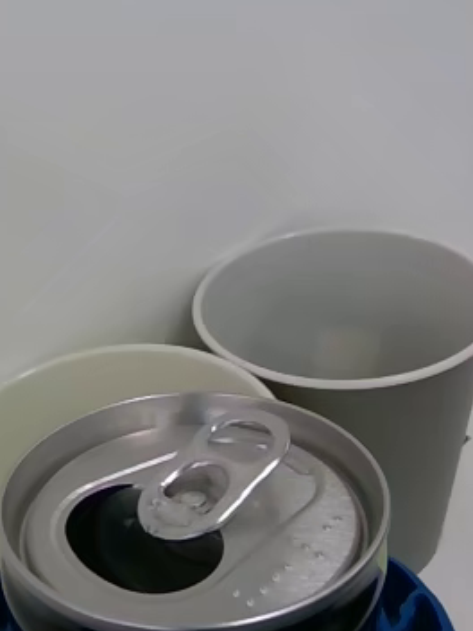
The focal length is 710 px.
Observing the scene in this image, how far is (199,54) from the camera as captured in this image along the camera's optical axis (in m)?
0.465

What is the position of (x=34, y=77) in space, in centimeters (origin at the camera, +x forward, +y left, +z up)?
(39.1, 11.3, 13.3)

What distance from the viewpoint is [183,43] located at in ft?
1.485

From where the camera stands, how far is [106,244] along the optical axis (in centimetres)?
45.9

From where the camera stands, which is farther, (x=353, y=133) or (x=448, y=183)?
(x=448, y=183)

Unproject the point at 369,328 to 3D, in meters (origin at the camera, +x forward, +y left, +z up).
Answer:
(0.589, -0.110, -0.011)

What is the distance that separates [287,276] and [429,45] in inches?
9.83

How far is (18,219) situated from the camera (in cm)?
41.0

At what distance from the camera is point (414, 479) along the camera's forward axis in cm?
48.2

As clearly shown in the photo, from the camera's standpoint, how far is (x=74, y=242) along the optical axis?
44.1 centimetres

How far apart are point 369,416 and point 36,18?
0.973 ft

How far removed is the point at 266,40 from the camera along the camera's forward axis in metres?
0.500

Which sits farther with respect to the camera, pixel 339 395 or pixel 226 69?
pixel 226 69

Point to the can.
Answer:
(196, 594)

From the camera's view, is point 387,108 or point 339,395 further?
point 387,108

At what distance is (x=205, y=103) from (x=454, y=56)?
0.986ft

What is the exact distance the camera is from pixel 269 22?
0.497m

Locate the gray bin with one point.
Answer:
[371, 370]

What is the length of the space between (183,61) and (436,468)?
1.058ft
